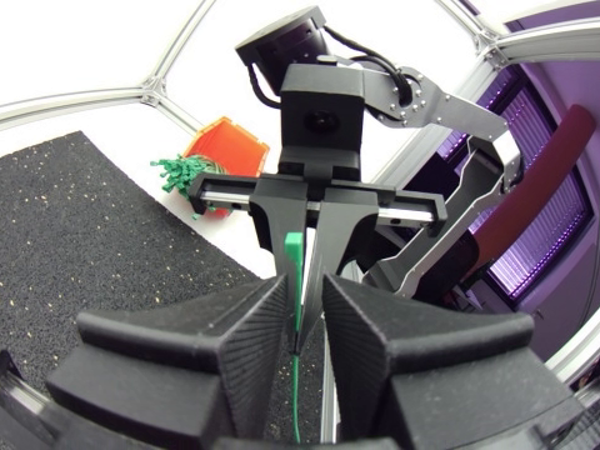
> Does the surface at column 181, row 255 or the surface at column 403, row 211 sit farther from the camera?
the surface at column 181, row 255
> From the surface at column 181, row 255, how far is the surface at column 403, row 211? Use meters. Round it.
0.33 m
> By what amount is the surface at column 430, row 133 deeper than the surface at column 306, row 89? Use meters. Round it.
0.51 m
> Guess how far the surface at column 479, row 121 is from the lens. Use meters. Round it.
0.32 m
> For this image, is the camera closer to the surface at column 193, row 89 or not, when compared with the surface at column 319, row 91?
no
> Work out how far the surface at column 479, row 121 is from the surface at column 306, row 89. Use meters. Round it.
0.29 m
